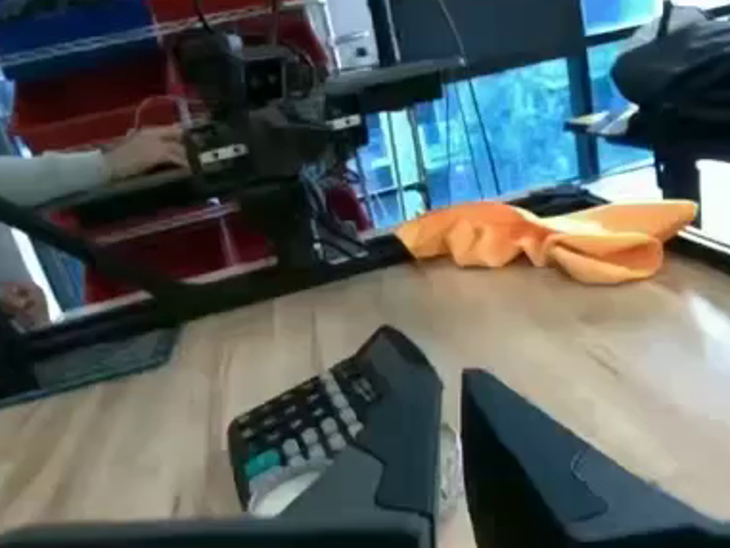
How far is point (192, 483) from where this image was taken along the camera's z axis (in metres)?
0.43

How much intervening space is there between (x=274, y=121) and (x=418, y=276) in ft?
0.83

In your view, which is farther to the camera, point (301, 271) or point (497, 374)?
point (301, 271)

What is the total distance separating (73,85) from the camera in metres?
2.43

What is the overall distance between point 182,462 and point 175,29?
2.33 meters

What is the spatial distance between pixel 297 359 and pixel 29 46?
229.6cm

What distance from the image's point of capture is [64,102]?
2.43 meters

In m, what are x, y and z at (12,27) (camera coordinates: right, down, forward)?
(-1.266, -0.885, 2.308)

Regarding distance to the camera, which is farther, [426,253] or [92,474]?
[426,253]

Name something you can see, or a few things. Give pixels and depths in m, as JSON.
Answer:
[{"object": "calculator", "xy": [299, 422], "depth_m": 0.420}]

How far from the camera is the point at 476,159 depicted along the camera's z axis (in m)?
3.76

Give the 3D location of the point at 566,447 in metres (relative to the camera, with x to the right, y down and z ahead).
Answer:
(0.025, 0.021, 0.073)

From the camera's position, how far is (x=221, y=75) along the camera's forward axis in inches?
24.61

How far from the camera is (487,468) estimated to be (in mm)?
80

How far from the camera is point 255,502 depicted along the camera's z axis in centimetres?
35.6

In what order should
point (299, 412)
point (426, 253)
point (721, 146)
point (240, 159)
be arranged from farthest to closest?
point (721, 146) → point (426, 253) → point (240, 159) → point (299, 412)

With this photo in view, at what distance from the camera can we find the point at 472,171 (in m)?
3.77

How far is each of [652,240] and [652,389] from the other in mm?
218
